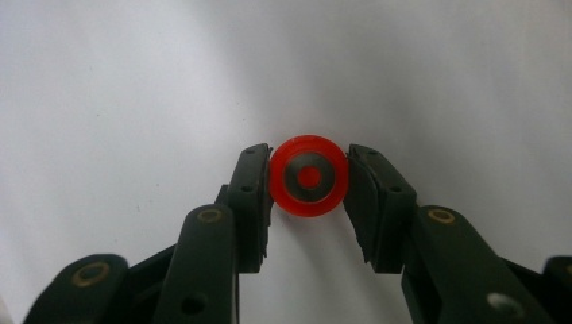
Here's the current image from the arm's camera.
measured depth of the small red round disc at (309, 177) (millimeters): 89
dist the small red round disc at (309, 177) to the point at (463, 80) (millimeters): 87
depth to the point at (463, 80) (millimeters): 125
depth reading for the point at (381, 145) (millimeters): 125
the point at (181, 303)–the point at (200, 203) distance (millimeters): 82
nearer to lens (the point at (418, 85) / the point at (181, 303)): point at (181, 303)
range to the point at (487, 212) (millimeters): 121
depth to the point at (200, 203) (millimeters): 126
